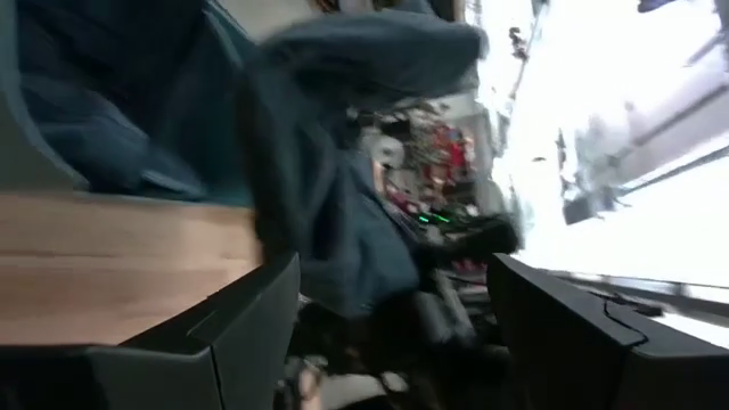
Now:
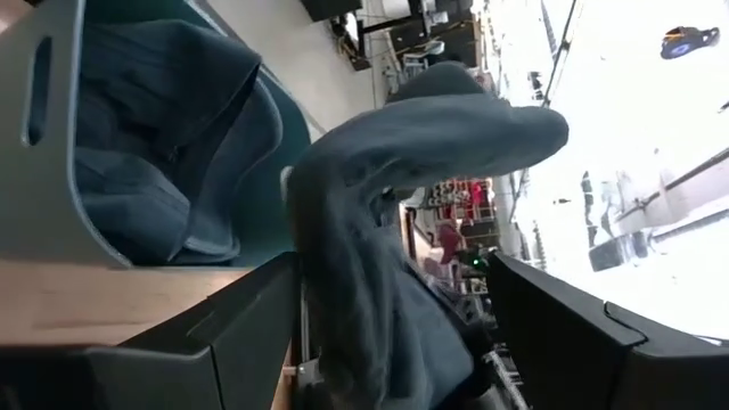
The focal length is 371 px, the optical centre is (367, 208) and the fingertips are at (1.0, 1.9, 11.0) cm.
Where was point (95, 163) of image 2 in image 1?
[45, 92]
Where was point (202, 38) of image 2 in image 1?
out of view
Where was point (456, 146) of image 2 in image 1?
[365, 43]
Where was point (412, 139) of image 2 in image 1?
[328, 34]
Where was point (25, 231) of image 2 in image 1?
out of view
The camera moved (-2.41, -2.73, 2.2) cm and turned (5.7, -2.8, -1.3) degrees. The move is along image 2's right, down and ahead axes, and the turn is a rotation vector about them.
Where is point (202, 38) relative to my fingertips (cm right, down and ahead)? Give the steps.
In image 1: out of view, so can't triangulate
Estimated depth ≈ 26.1 cm
Right of the camera ≈ -11.7 cm
Down from the camera ≈ -12.1 cm
From the fingertips = (right, down, depth) − fingertips = (-11.7, -12.1, 26.1) − (1.0, 1.9, 11.0) = (-12.7, -14.0, 15.1) cm
Between the fingers? no
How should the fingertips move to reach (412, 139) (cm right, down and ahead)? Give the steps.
In image 1: (328, 34)
Lens distortion: small
Corrected for the turn = (328, 34) rotated by (-5.7, 2.8, 1.3) degrees = (351, 77)
Shift in y = 77 − 139 = -62 px
Pixels from centre = 77 − 208 = -131 px
Depth = (focal length × move down − pixels from centre × move ahead) / shift = (371 × (-2.73) − (-131) × 2.2) / (-62) = (-1012.83 − (-288.2)) / (-62) = -724.63 / (-62) = 11.7 cm
Right of the camera = (x − centre x) × depth / focal length = (412 − 367) × 11.7 / 371 = 1.4 cm
Down from the camera = (y − centre y) × depth / focal length = (139 − 208) × 11.7 / 371 = -2.2 cm
From the fingertips = (right, down, depth) − fingertips = (1.4, -2.2, 11.7) − (1.0, 1.9, 11.0) = (0.4, -4.1, 0.7) cm
Between the fingers? no
